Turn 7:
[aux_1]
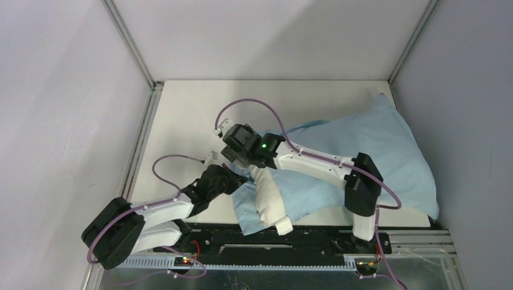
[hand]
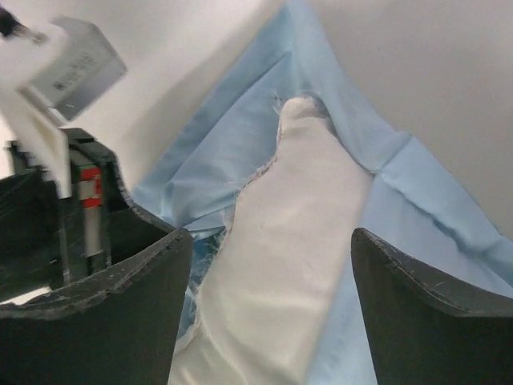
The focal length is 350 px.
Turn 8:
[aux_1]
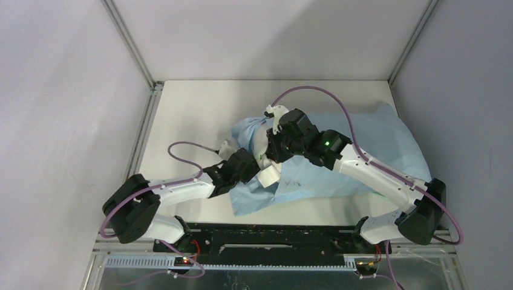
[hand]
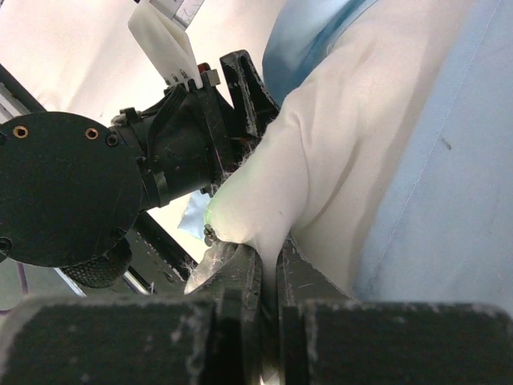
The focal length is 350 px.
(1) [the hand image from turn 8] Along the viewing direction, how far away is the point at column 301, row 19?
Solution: Approx. 20.0 centimeters.
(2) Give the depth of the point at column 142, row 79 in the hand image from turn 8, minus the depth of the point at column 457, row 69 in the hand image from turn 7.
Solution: 6.9 centimeters.
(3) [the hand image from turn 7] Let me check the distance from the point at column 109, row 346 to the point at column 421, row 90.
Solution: Approx. 36.9 centimeters.
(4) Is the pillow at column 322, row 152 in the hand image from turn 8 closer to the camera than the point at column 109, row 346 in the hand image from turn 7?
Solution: No.
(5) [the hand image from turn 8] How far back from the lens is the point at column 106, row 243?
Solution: Approx. 13.2 centimeters.
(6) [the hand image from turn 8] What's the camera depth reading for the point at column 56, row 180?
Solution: Approx. 12.4 centimeters.
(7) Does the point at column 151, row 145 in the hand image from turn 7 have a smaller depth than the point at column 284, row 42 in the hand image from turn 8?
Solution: No.
